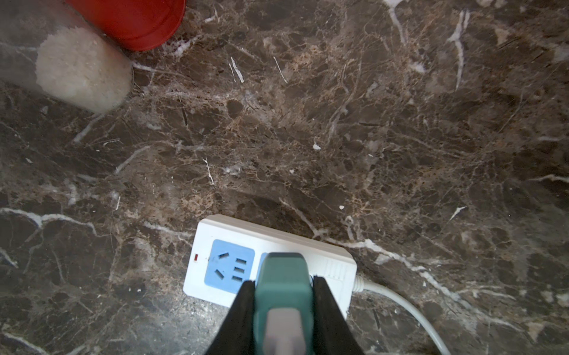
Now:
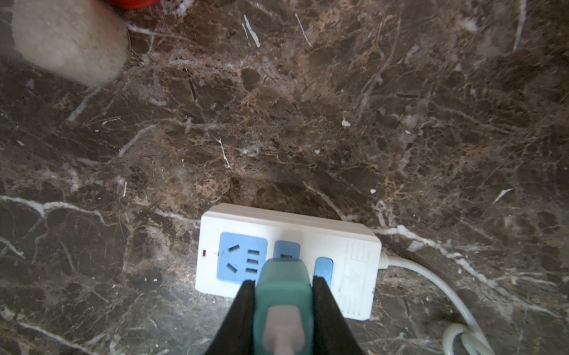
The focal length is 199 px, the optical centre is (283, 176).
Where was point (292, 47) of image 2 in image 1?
[271, 83]
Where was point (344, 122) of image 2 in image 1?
[315, 146]
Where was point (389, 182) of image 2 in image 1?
[356, 199]
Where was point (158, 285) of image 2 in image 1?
[141, 296]
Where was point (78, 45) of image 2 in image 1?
[89, 80]
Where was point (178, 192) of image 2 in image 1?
[166, 206]
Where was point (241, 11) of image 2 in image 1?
[228, 54]
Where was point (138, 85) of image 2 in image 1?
[137, 112]
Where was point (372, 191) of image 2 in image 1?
[341, 207]
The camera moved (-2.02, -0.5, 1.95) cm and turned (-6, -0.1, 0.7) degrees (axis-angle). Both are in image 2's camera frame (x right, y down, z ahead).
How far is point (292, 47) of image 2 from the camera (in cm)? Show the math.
Same point in image 1: (271, 83)
Lens distortion: small, but non-square pixels can throw off triangulation
Depth ≈ 16.3 cm
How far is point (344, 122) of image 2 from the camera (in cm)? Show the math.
Same point in image 1: (315, 146)
Lens distortion: small
Without the rotation = (315, 146) rotated by (6, 0.1, -0.7) degrees = (316, 124)
Shift in x = 316 - 344 = -28 px
Pixels from centre = 316 - 283 = 33 px
Depth = (focal length × move right - pixels from centre × move ahead) / shift = (199 × (-2.02) - 33 × 1.95) / (-28) = (-401.98 - 64.35) / (-28) = -466.33 / (-28) = 16.7 cm
